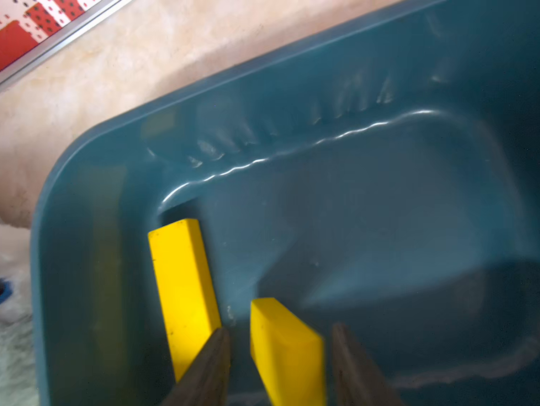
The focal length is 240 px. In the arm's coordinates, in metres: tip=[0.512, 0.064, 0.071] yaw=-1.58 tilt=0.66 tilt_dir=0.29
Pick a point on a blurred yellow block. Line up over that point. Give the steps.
Blurred yellow block: at (288, 359)
Where the gripper would land: (279, 347)
Offset right in the image: about 0.006 m
Offset up in the image: about 0.000 m
Image right, in the arm's axes = (cos(yaw), sin(yaw)) = (cos(-1.58), sin(-1.58)) = (-0.009, -1.000)
Image up, in the arm's axes = (-sin(yaw), cos(yaw)) = (1.000, -0.009)
Move = offset right * image right + offset up * image up = 0.006 * (-0.009, -1.000) + 0.000 * (1.000, -0.009) = (0.000, -0.006) m
Goal = tip + move = (0.512, 0.064) + (0.000, -0.006) = (0.512, 0.058) m
Distance to move = sqrt(0.000^2 + (-0.006)^2) = 0.006 m
Lined up before moving (within 0.02 m)? 0.006 < 0.02, so yes
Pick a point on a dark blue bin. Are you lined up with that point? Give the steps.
Dark blue bin: at (302, 93)
Where the gripper would land: (279, 347)
Offset right in the image: about 0.009 m
Offset up in the image: about 0.105 m
Image right, in the arm's axes = (cos(yaw), sin(yaw)) = (cos(-1.58), sin(-1.58)) = (-0.009, -1.000)
Image up, in the arm's axes = (-sin(yaw), cos(yaw)) = (1.000, -0.009)
Move = offset right * image right + offset up * image up = 0.009 * (-0.009, -1.000) + 0.105 * (1.000, -0.009) = (0.105, -0.010) m
Goal = tip + move = (0.512, 0.064) + (0.105, -0.010) = (0.617, 0.054) m
Distance to move = sqrt(0.105^2 + (-0.010)^2) = 0.105 m
Lined up (within 0.02 m)? 0.105 >= 0.02, so no
